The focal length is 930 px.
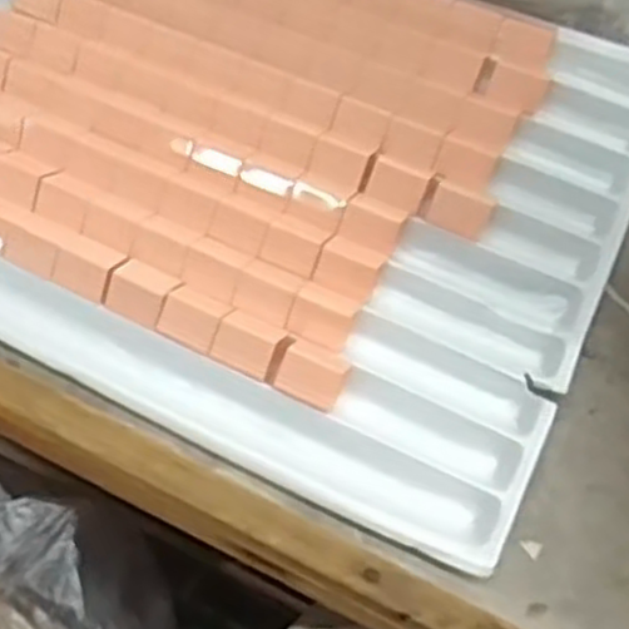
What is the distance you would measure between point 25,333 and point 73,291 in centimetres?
3.2

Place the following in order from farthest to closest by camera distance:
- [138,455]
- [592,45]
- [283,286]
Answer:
[592,45]
[283,286]
[138,455]

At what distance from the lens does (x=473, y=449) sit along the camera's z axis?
45.9 centimetres

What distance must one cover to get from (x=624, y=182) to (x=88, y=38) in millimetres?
312

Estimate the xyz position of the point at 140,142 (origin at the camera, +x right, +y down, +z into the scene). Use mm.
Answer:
(-95, -95, 503)

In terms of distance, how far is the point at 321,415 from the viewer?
453mm

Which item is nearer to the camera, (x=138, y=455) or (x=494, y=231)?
(x=138, y=455)

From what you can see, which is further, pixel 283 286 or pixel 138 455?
pixel 283 286

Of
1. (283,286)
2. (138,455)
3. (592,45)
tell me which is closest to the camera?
(138,455)

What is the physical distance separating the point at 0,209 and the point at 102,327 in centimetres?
8.7

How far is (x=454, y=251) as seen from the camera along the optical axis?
49.8 centimetres

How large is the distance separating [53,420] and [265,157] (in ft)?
0.600

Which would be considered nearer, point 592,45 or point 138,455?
point 138,455

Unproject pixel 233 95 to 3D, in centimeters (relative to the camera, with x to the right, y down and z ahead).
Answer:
(-4.6, -12.4, 52.4)

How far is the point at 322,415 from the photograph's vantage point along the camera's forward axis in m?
0.453

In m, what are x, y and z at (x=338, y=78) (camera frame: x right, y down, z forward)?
(0.013, -0.133, 0.521)

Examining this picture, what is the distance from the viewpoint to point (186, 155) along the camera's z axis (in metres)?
0.499

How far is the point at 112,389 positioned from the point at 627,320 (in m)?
0.266

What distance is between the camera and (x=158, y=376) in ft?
1.513

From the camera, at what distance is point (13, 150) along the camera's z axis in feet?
1.628

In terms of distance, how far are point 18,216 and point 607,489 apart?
12.78 inches

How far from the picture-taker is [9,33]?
53.0cm

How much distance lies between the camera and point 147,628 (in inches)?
27.82
